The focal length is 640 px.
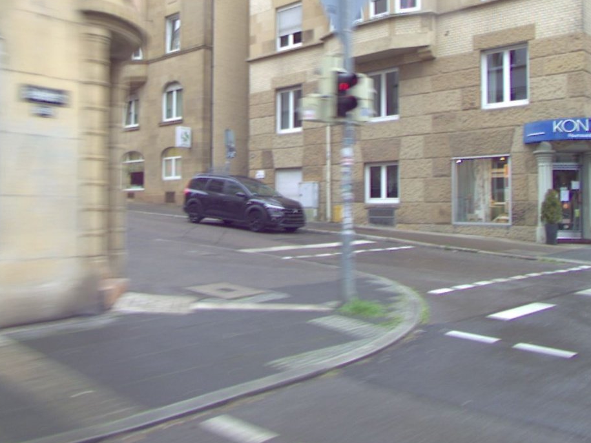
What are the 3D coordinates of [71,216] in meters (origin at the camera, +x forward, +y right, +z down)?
(6.50, -2.36, -0.05)

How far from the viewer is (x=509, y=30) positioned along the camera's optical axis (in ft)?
66.9

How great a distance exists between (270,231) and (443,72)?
7628mm

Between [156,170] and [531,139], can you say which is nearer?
[531,139]

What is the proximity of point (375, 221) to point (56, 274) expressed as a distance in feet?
58.6

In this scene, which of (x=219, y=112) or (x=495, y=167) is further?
(x=219, y=112)

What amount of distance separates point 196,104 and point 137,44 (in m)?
22.1

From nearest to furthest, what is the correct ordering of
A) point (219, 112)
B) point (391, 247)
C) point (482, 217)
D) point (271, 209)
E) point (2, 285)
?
point (2, 285)
point (391, 247)
point (271, 209)
point (482, 217)
point (219, 112)

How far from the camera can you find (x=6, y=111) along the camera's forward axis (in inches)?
232

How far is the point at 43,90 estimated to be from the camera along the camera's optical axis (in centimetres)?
619

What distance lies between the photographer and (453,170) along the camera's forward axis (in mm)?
21627

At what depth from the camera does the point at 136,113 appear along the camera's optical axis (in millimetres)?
33181

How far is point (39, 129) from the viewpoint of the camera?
6201 mm

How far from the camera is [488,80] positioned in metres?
21.1

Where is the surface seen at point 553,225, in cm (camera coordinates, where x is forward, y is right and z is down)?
(1939, 694, 7)

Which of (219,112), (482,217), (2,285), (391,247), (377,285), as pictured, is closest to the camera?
(2,285)

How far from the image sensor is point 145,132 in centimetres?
3177

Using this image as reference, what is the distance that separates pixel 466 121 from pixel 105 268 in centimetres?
1582

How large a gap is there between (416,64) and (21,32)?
17.9 metres

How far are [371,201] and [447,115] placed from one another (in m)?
3.91

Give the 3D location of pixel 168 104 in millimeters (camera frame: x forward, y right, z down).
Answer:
(31386, -6330, -5660)

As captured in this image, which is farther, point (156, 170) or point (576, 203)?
point (156, 170)

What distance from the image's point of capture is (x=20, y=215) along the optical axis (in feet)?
19.8
